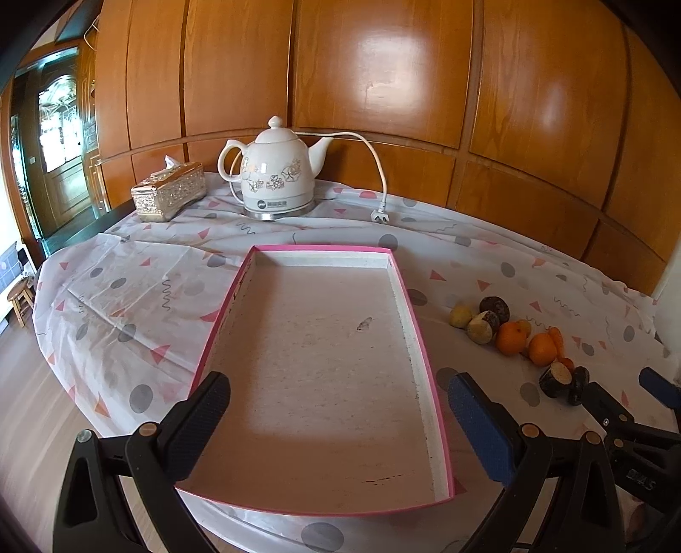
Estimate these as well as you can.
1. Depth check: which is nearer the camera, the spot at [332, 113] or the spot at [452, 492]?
spot at [452, 492]
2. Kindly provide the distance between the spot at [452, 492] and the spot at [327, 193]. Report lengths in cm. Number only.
55.7
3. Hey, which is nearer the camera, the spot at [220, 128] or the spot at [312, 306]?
spot at [312, 306]
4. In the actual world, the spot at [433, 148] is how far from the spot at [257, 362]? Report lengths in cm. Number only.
50.2
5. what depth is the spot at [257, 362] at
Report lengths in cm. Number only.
22.8
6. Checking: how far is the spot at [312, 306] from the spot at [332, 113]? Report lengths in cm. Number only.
43.7
